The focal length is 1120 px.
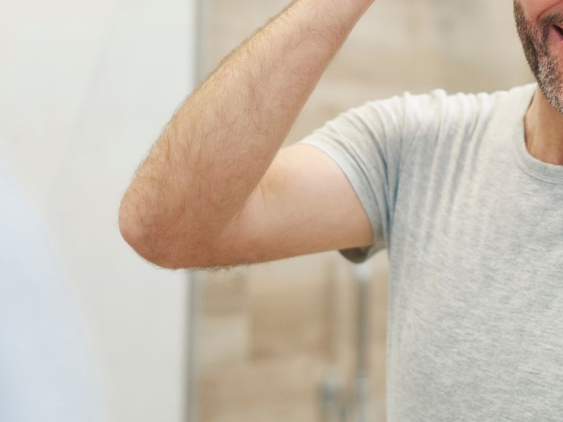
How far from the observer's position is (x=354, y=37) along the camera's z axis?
183cm

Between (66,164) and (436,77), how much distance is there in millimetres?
631

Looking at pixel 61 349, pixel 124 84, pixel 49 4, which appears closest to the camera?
pixel 61 349

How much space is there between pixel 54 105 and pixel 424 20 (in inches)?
25.7

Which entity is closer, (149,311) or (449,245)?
(449,245)

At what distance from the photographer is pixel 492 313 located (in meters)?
1.02

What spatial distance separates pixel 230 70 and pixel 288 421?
1.07 meters

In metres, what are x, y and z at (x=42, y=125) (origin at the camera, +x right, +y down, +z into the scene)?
(-0.30, -0.11, 1.44)

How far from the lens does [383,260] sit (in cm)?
193

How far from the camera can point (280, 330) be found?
1948 mm

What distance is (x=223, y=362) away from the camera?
6.40 ft

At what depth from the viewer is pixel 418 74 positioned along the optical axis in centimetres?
182

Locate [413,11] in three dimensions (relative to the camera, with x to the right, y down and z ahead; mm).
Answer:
(217, -328, 1815)

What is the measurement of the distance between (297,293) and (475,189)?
0.88 m

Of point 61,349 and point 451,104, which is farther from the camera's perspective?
point 451,104

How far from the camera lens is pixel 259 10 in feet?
6.20

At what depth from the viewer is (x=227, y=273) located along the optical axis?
6.28ft

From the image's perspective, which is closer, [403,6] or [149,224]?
[149,224]

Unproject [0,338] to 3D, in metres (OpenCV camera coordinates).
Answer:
(-0.19, 0.08, 0.78)

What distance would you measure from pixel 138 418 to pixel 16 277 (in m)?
1.09

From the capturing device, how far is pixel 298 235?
3.65 ft

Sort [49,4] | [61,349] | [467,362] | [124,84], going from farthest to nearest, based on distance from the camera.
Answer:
[124,84], [49,4], [467,362], [61,349]

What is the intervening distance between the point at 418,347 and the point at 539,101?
27 centimetres
